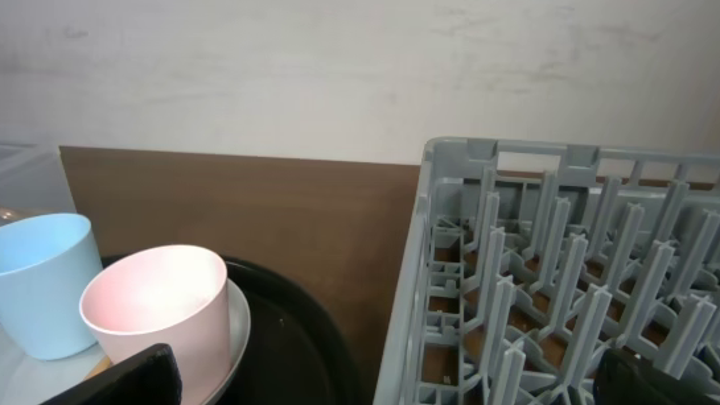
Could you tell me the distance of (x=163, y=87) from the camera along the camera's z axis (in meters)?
0.638

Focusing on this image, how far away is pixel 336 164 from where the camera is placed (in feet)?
2.073

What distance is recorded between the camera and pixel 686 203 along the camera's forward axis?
365mm

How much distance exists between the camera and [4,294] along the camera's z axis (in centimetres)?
26.4

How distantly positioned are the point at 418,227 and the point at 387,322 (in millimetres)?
109

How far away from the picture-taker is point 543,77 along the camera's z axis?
53.7 centimetres

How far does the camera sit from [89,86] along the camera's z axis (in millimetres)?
659

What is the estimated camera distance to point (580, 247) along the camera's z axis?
0.288 m

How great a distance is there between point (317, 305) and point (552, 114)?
415 millimetres

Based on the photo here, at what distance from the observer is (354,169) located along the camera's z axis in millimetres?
612

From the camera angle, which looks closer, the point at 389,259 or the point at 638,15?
the point at 389,259

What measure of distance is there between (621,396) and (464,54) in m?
0.521

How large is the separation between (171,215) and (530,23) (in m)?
0.487

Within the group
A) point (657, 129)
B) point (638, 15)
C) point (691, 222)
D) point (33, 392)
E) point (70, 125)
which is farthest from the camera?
point (70, 125)

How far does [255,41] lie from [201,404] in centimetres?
47.1

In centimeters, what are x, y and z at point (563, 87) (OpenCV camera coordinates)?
(26.1, -14.7, 53.9)

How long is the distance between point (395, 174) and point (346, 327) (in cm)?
29.7

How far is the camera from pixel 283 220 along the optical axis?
1.623 ft

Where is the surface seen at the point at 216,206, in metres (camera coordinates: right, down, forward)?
(-0.173, 0.005, 0.526)

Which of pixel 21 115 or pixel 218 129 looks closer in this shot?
pixel 218 129

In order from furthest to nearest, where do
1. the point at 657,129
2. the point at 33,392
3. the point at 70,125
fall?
1. the point at 70,125
2. the point at 657,129
3. the point at 33,392

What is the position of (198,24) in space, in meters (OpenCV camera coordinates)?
(-0.215, -0.238, 0.586)

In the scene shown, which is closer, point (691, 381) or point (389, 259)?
point (691, 381)
